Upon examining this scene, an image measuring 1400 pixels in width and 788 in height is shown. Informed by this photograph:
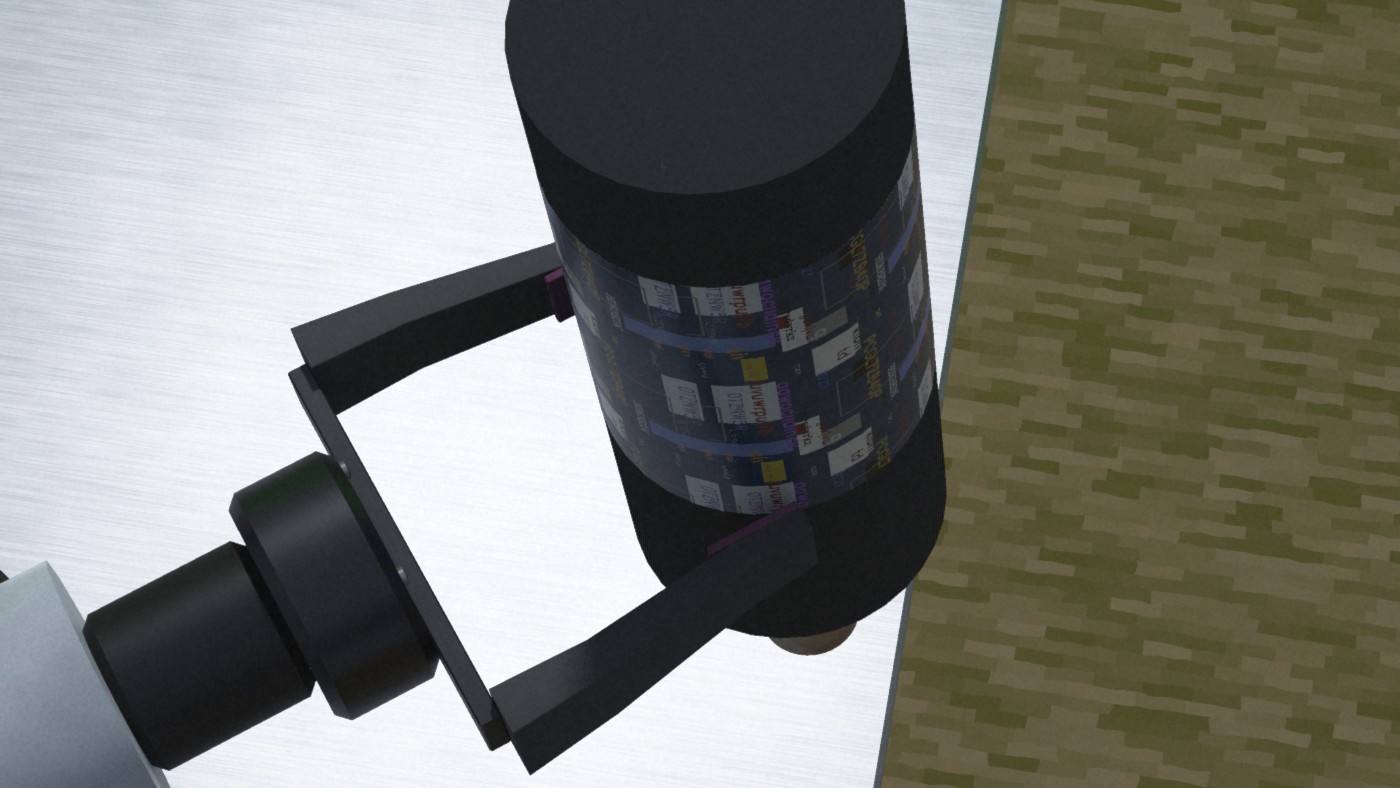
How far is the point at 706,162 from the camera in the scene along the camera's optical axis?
71.9cm

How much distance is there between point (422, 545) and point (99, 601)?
0.115 meters

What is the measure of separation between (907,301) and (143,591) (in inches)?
8.04

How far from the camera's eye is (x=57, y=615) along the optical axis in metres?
0.817

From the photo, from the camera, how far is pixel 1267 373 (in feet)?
7.331

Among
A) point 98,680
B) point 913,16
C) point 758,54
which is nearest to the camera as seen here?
point 758,54

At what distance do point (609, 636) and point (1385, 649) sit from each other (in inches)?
54.39

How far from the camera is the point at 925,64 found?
1306 millimetres

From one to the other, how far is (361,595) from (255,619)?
2.8cm

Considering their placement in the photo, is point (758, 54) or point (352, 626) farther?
point (352, 626)

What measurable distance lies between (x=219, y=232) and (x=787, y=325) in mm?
537

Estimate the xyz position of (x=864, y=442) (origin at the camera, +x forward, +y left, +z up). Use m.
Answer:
(0.836, -0.041, -0.012)

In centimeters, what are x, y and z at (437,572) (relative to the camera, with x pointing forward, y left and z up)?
(119.1, 9.3, -6.3)

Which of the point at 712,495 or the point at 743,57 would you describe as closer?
the point at 743,57

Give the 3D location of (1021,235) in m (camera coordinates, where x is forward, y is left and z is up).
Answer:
(2.292, -0.218, 0.108)

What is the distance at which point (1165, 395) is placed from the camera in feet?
7.302

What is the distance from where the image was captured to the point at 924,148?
4.218ft

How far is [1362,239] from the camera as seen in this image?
229.0 cm

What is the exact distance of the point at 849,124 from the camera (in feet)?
2.363

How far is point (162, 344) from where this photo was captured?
4.069ft

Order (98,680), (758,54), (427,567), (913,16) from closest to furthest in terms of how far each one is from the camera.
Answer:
(758,54) → (98,680) → (427,567) → (913,16)
